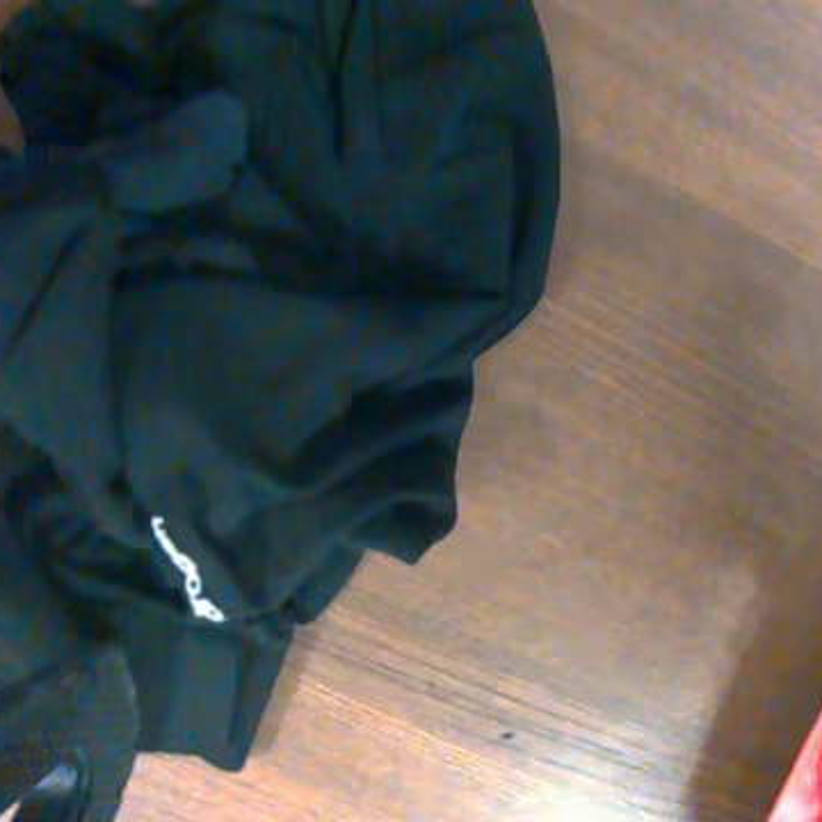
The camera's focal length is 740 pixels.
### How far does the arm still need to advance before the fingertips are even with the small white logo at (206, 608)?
14.3 cm

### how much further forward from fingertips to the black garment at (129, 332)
15.1 cm

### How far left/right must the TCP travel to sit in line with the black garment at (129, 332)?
Left by 11.8 cm

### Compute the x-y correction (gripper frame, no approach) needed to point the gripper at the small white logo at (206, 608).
Left by 10.9 cm, down by 11.4 cm

